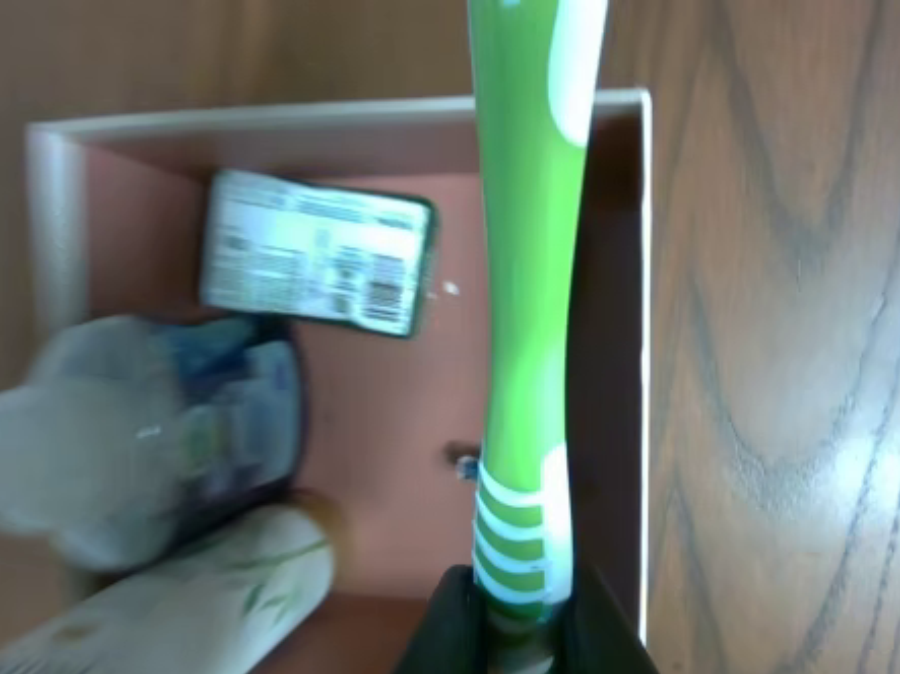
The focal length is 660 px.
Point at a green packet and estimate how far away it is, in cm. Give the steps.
Position in the image: (315, 250)
Endpoints: (207, 237), (429, 270)
Size in pixels = sqrt((429 - 207)^2 + (270 - 237)^2) = 224 px
Actual size ≈ 8.9 cm
Distance from the camera = focal length * actual size / size in pixels = 660 * 8.9 / 224 = 26.2 cm
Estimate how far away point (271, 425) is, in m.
0.256
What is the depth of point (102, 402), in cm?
18.3
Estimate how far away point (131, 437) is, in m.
0.187
